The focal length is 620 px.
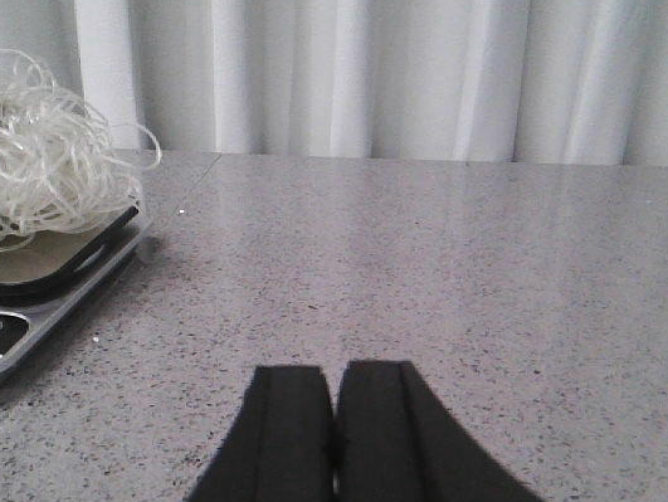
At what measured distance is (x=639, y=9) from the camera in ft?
2.098

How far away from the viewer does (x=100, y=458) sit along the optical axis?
0.794 feet

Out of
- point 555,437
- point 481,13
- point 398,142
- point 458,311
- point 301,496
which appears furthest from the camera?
point 398,142

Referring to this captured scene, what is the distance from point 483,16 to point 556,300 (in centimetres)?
37.2

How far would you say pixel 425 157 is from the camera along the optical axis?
0.711 m

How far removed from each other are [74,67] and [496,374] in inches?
24.25

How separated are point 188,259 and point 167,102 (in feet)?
1.147

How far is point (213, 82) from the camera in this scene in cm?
68.9

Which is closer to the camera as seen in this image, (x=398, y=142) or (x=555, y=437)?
(x=555, y=437)

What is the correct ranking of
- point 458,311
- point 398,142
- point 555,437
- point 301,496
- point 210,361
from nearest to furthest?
point 301,496 → point 555,437 → point 210,361 → point 458,311 → point 398,142

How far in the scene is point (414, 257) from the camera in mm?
437

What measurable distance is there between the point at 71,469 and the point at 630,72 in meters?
0.653

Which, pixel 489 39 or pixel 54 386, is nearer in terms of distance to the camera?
pixel 54 386

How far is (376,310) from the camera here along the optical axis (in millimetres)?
362

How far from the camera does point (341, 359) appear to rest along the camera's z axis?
313 mm

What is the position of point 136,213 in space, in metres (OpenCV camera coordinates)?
(-0.131, -0.025, 0.409)

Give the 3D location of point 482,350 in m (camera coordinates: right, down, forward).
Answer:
(0.077, 0.052, 0.325)

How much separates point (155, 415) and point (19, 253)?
133mm

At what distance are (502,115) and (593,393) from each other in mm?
450

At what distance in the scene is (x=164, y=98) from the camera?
0.702m

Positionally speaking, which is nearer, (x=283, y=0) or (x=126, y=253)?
(x=126, y=253)

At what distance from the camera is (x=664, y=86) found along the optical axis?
0.682m

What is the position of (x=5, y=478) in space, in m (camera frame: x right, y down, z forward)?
(-0.122, 0.084, 0.230)
